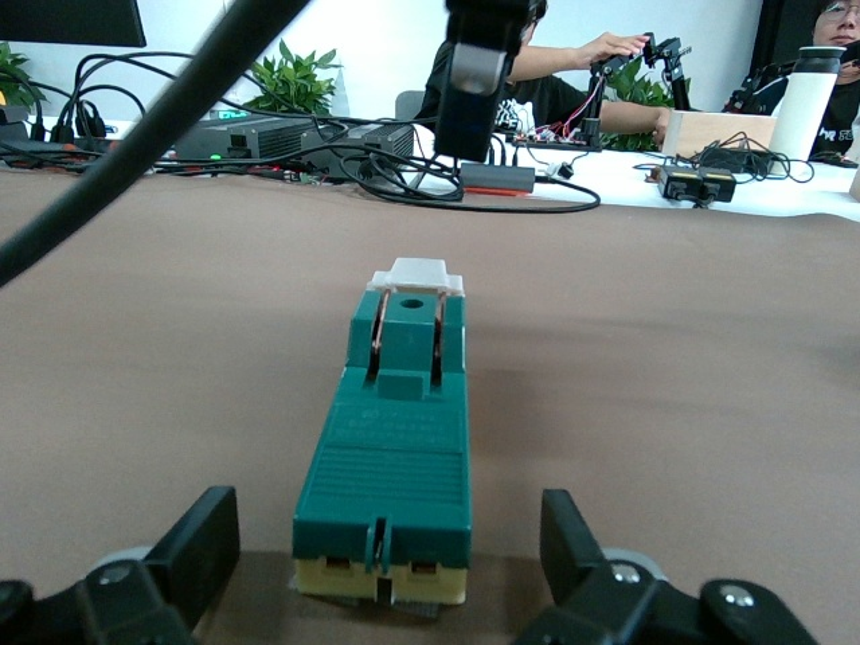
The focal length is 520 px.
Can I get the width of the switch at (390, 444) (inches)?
1.7 in
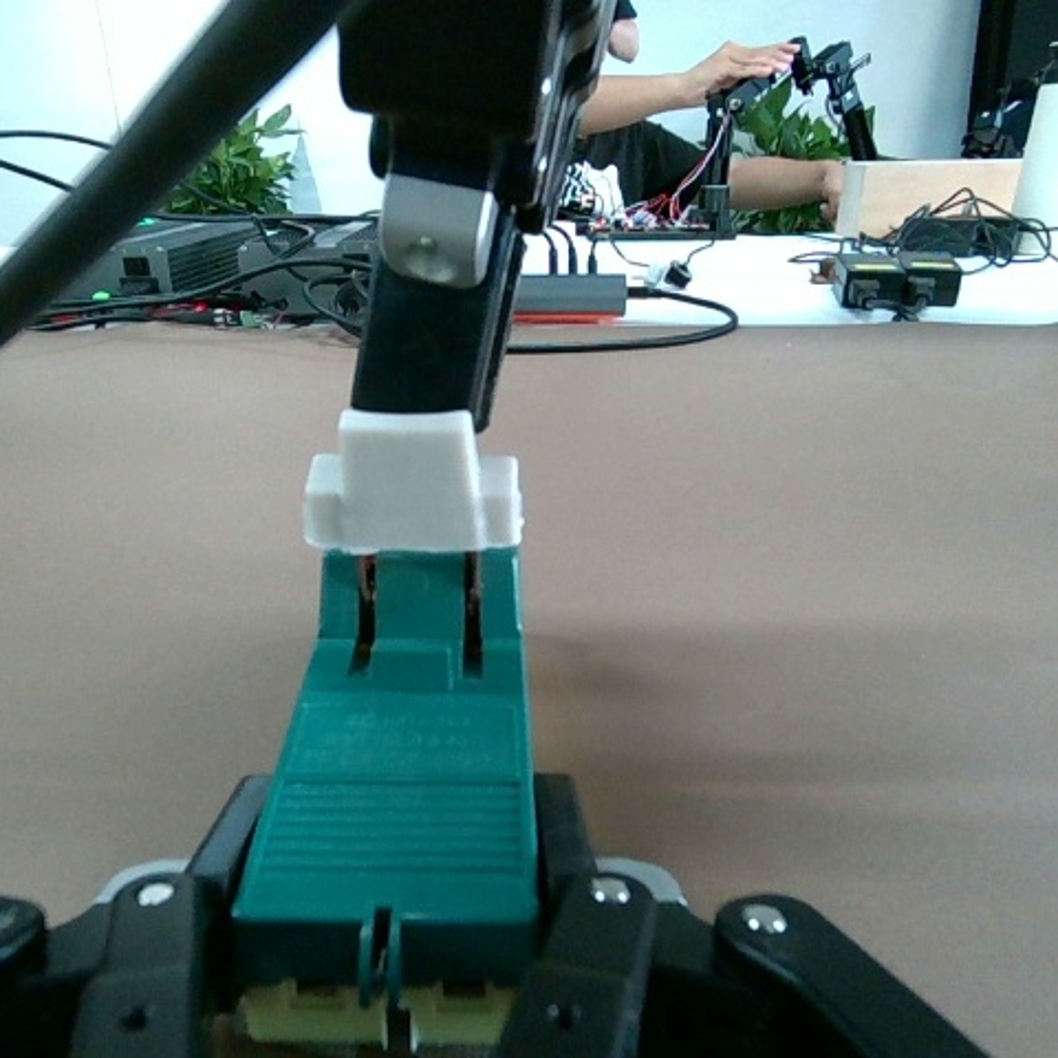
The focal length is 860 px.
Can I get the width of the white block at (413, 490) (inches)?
1.0 in
